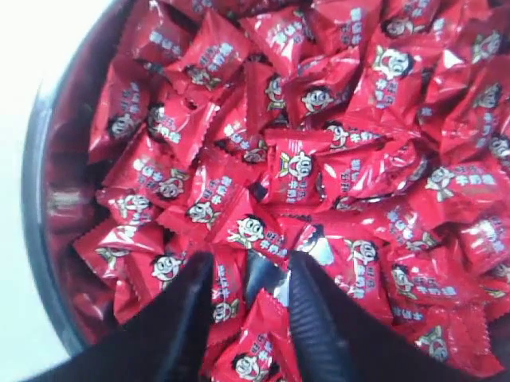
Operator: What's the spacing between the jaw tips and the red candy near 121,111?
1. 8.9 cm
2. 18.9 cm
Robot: 1.
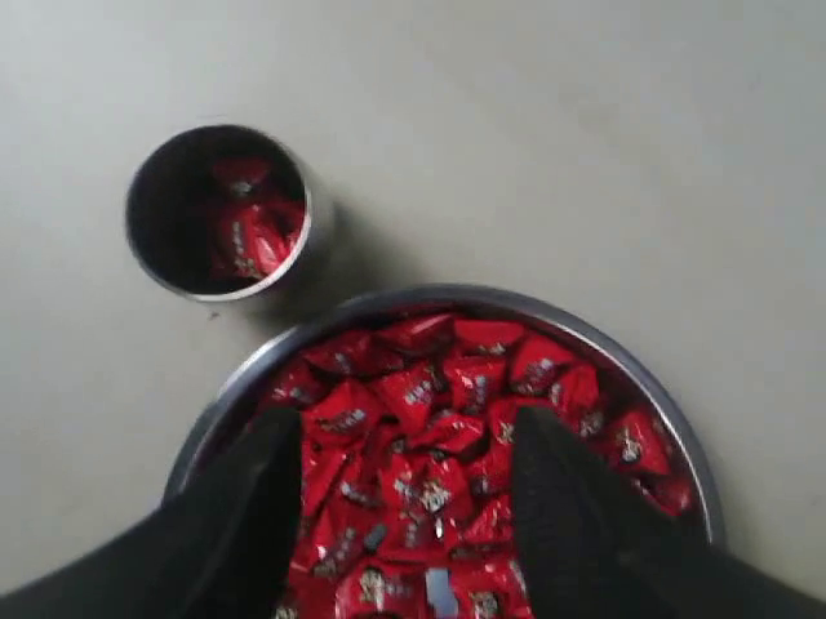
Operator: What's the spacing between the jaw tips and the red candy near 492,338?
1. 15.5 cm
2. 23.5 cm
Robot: 1.
